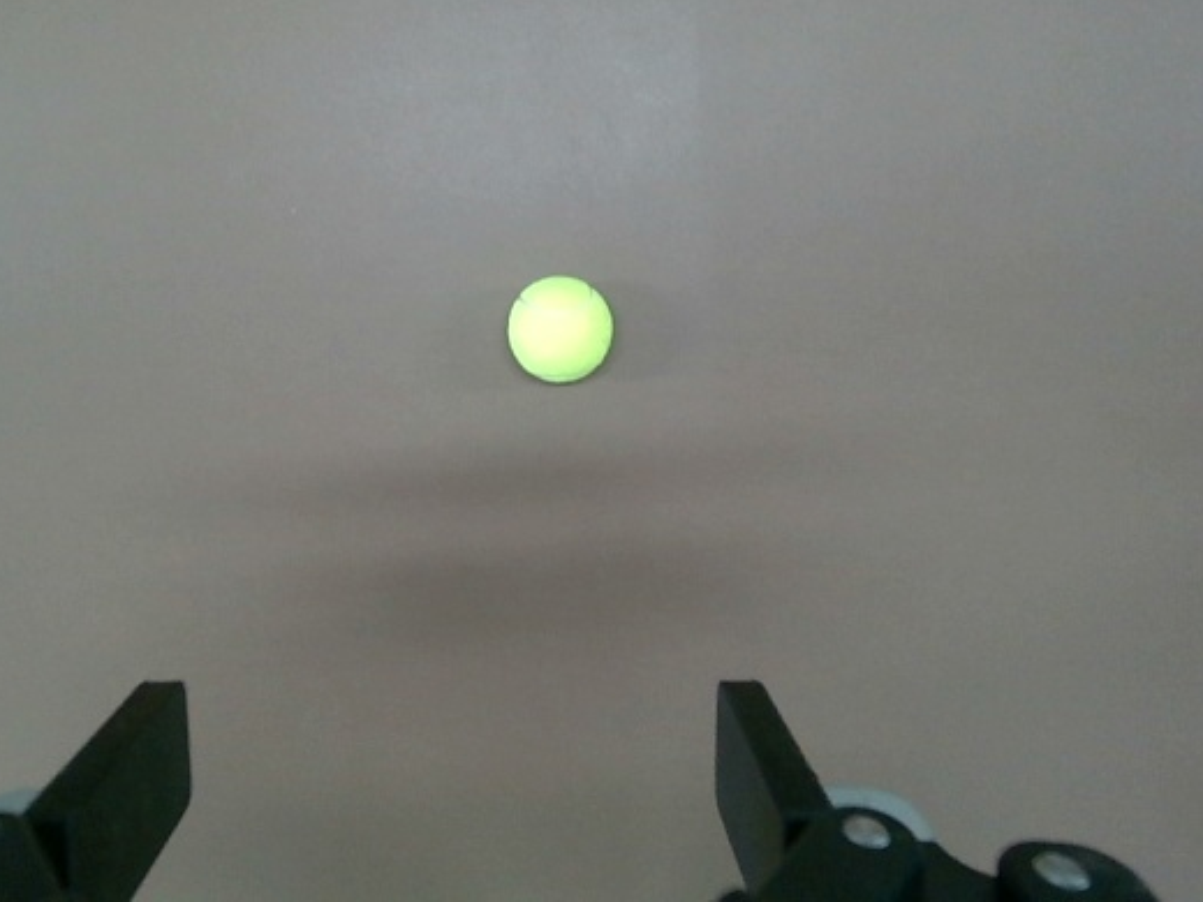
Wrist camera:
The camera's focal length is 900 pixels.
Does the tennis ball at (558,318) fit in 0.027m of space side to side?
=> no
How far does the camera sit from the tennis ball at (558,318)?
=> 553mm
